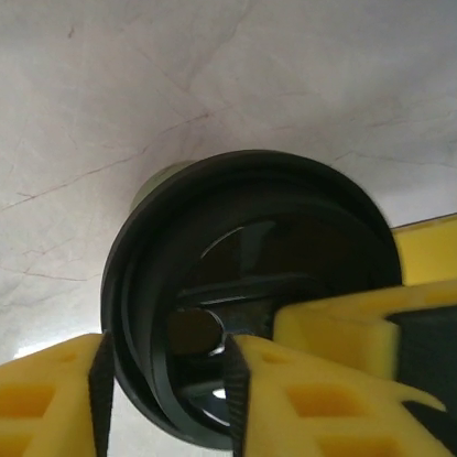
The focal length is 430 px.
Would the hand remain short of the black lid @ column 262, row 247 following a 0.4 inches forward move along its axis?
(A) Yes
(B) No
A
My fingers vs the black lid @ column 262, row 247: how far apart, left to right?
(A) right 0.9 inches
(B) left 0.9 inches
A
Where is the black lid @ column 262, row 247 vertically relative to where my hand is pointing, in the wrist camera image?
Up 0.5 inches.
